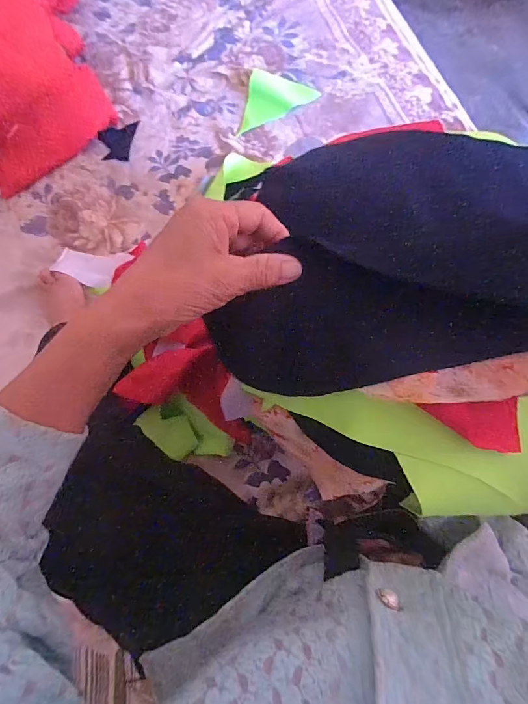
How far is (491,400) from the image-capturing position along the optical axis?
0.715ft

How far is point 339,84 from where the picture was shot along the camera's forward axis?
766 mm

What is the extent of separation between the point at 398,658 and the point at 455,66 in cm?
224.2

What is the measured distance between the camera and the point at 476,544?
1.219 ft

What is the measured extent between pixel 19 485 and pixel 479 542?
1.358 ft

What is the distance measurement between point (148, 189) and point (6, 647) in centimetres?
70.1

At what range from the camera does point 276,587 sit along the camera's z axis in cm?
34.4

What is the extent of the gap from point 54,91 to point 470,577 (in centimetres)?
100.8

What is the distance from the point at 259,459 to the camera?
0.558 m

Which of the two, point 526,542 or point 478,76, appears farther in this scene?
point 478,76

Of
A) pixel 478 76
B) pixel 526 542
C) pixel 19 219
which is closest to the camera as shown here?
pixel 526 542

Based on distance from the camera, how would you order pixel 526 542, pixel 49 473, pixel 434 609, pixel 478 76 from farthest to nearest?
1. pixel 478 76
2. pixel 526 542
3. pixel 434 609
4. pixel 49 473

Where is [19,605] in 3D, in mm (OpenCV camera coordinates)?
(-135, 140, 201)

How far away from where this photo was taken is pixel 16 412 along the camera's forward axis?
197mm

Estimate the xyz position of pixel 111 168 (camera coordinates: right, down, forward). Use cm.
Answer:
(-29.9, -35.9, 71.3)

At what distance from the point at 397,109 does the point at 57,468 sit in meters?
0.857

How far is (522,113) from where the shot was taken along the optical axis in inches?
57.02

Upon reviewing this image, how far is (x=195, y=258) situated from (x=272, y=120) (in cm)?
68.2

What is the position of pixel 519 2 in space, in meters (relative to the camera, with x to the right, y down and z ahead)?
(1.209, -1.656, 1.723)

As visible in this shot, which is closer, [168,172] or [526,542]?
[526,542]

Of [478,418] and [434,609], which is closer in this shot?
[478,418]

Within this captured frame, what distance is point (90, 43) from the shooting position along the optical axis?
0.814m

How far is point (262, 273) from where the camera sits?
23.1 centimetres
